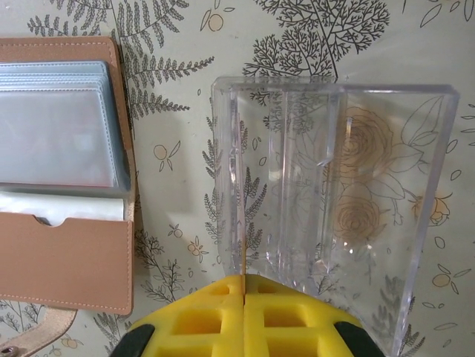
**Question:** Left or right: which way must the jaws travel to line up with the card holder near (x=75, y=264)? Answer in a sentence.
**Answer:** Aligning the TCP with the card holder near (x=75, y=264) requires a shift to the left.

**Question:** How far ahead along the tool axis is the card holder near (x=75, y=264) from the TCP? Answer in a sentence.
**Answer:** Along the tool axis, the card holder near (x=75, y=264) sits beyond the tool tip by 0.069 m.

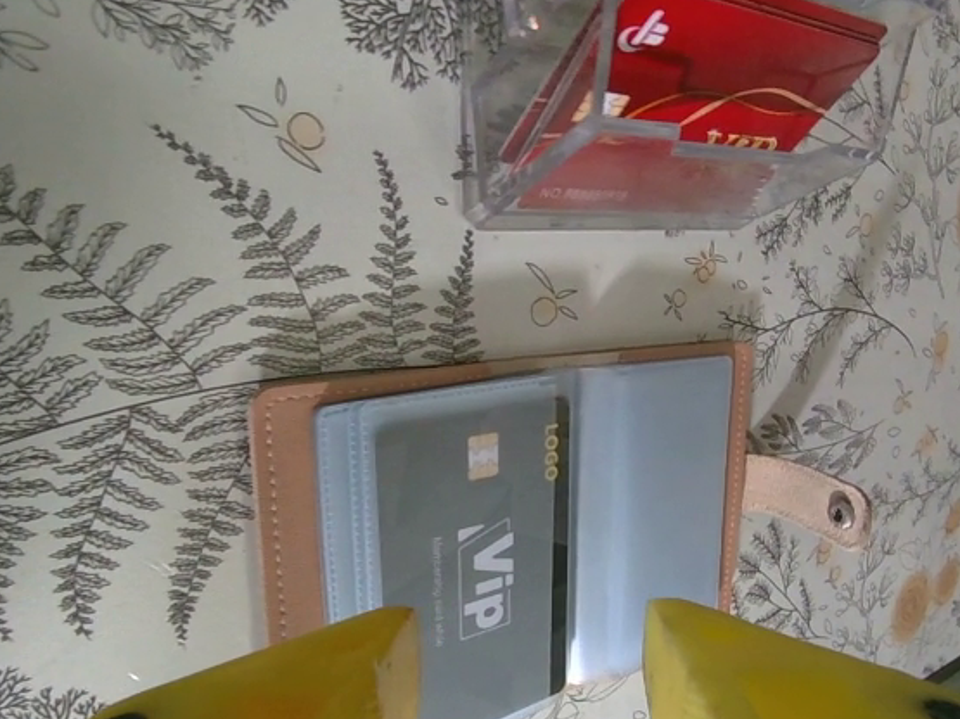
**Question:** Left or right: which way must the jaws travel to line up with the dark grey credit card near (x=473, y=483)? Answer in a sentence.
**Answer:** Aligning the TCP with the dark grey credit card near (x=473, y=483) requires a shift to the left.

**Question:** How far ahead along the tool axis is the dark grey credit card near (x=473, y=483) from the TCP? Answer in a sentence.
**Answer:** Along the tool axis, the dark grey credit card near (x=473, y=483) sits beyond the tool tip by 0.067 m.

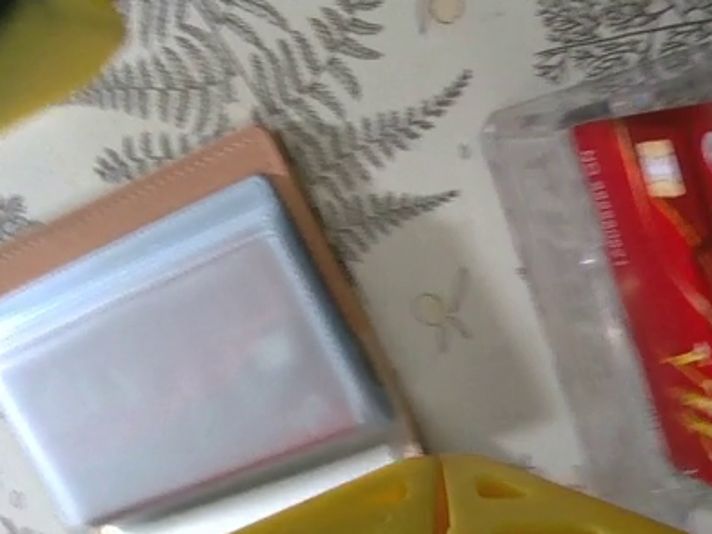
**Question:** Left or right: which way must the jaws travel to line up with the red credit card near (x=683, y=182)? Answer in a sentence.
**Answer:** Aligning the TCP with the red credit card near (x=683, y=182) requires a shift to the right.

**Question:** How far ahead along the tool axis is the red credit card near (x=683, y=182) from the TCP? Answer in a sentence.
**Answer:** Along the tool axis, the red credit card near (x=683, y=182) sits beyond the tool tip by 0.049 m.

